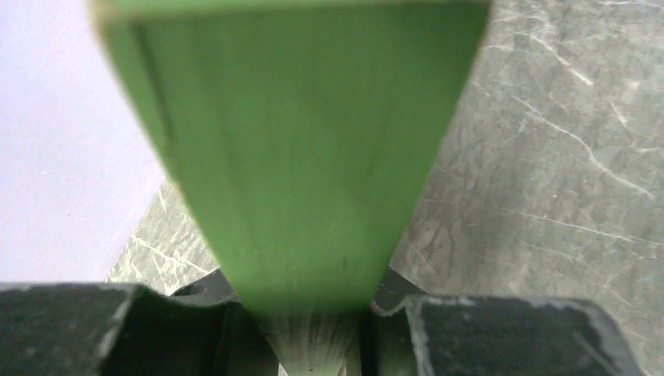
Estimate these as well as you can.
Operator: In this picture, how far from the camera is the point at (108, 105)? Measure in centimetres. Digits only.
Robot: 52.6
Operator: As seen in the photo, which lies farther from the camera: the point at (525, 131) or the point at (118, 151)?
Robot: point at (118, 151)
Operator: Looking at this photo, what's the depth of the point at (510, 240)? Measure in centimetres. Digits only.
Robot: 26.2
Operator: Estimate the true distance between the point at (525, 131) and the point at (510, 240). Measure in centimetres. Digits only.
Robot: 9.7
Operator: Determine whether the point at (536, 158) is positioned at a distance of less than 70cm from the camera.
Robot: yes
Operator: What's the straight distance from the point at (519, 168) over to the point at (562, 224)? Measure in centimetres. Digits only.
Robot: 5.6
